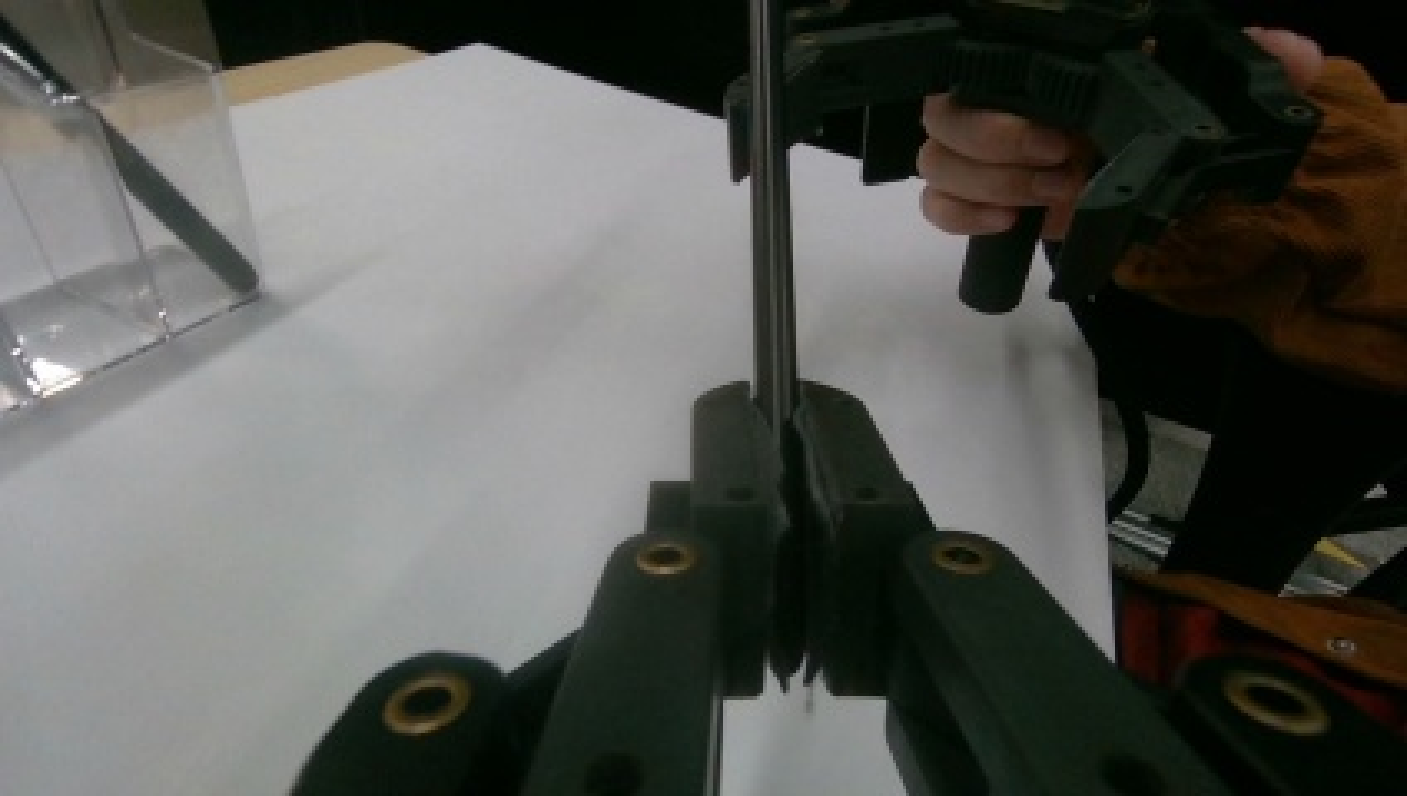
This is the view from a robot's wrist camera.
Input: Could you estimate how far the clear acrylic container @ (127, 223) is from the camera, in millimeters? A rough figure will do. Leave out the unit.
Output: 225
